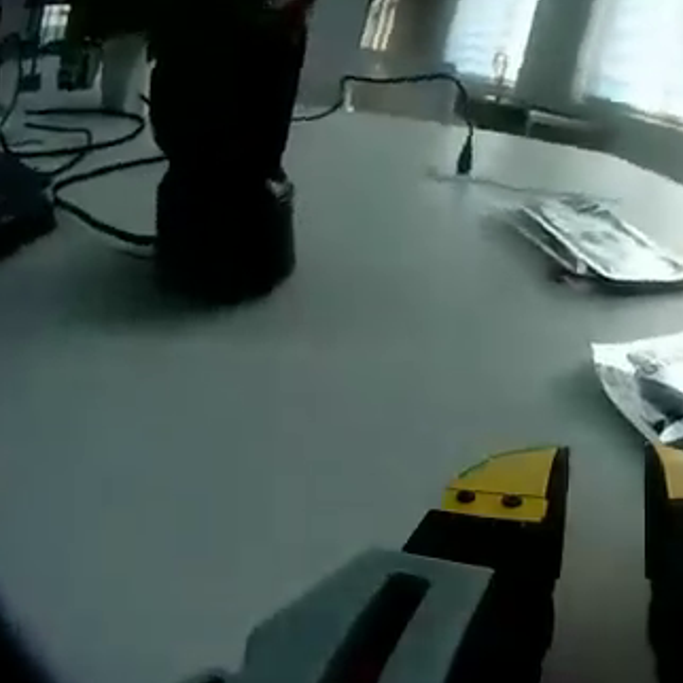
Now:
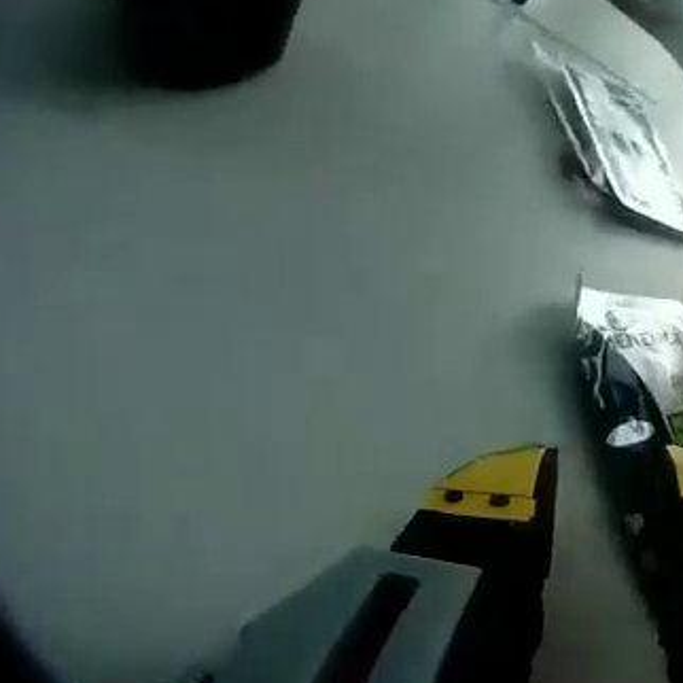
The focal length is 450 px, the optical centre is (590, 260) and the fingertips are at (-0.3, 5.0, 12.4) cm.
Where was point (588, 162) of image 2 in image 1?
[568, 261]
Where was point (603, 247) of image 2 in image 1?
[611, 318]
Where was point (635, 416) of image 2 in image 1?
[681, 416]
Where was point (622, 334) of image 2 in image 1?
[646, 365]
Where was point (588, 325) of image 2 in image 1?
[610, 368]
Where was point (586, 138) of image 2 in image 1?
[559, 245]
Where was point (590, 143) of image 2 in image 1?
[564, 247]
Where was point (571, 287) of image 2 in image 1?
[585, 351]
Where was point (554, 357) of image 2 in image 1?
[585, 401]
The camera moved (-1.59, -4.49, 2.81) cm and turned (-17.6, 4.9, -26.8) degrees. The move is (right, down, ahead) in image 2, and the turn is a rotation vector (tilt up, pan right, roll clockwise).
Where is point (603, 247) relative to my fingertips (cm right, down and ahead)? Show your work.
Same point in image 1: (611, 318)
Lens distortion: small
Without the rotation = (611, 318) rotated by (17.6, -4.9, 26.8) degrees = (577, 178)
Shift in y = 178 - 247 = -69 px
Pixels from centre = 178 - 260 = -82 px
Depth = (focal length × move down - pixels from centre × move ahead) / shift = (450 × (-4.49) - (-82) × 2.81) / (-69) = (-2020.5 - (-230.42)) / (-69) = -1790.08 / (-69) = 25.9 cm
Right of the camera = (x - centre x) × depth / focal length = (603 - 590) × 25.9 / 450 = 0.7 cm
Down from the camera = (y - centre y) × depth / focal length = (247 - 260) × 25.9 / 450 = -0.7 cm
From the fingertips = (right, down, depth) - fingertips = (0.7, -0.7, 25.9) - (-0.3, 5.0, 12.4) = (1.0, -5.7, 13.5) cm
Would closing now pinch that exact spot? no
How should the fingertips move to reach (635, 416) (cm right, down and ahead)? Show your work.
Same point in image 1: (681, 416)
Lens distortion: small
Without the rotation = (681, 416) rotated by (17.6, -4.9, 26.8) degrees = (595, 289)
Shift in y = 289 - 416 = -127 px
Pixels from centre = 289 - 260 = 29 px
Depth = (focal length × move down - pixels from centre × move ahead) / shift = (450 × (-4.49) - 29 × 2.81) / (-127) = (-2020.5 - 81.49) / (-127) = -2101.99 / (-127) = 16.6 cm
Right of the camera ≈ 1.7 cm
Down from the camera ≈ 6.0 cm
From the fingertips = (right, down, depth) - fingertips = (1.7, 6.0, 16.6) - (-0.3, 5.0, 12.4) = (2.0, 1.0, 4.2) cm
Would closing now pinch that exact spot? no
